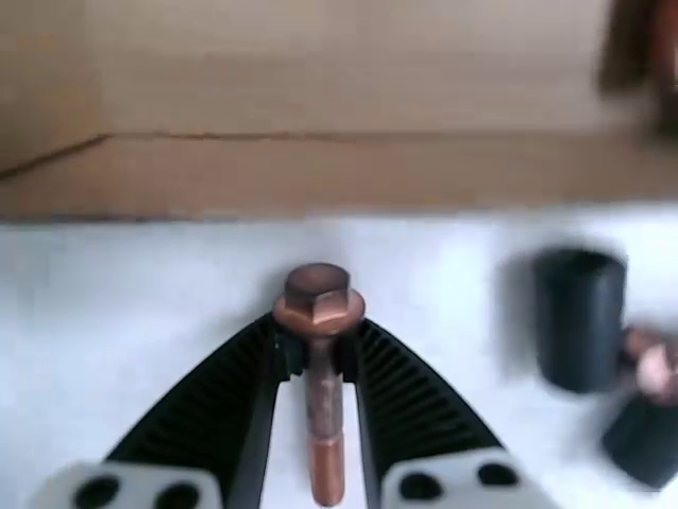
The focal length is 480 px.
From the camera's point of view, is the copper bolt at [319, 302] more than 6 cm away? yes
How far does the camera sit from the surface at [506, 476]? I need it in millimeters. approximately 77 mm
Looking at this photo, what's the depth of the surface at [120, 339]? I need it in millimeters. approximately 131 mm
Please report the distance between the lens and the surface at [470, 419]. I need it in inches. approximately 3.6 in
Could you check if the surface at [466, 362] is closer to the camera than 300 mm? yes
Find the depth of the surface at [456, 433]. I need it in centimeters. approximately 8.7 cm
